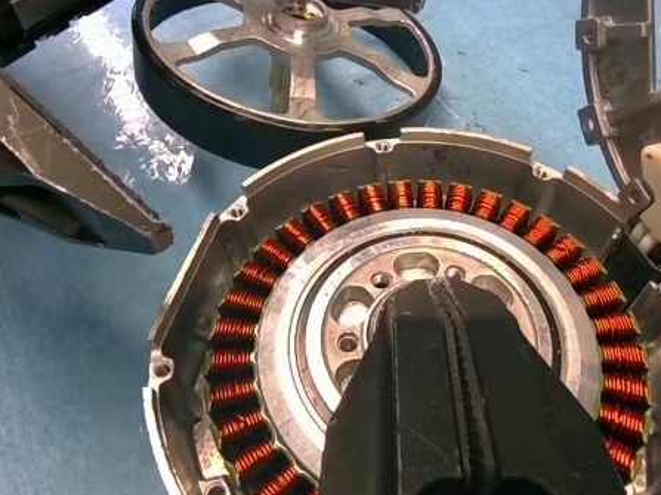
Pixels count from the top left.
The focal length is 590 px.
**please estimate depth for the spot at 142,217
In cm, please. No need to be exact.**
Around 9 cm.

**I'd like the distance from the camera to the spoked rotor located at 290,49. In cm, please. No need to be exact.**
Around 16 cm.

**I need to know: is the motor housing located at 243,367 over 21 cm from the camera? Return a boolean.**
False

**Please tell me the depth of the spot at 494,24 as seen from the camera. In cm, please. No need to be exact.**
Around 21 cm.

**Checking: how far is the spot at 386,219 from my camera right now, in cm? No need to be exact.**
Around 12 cm.

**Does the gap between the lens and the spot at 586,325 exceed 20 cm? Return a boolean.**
False

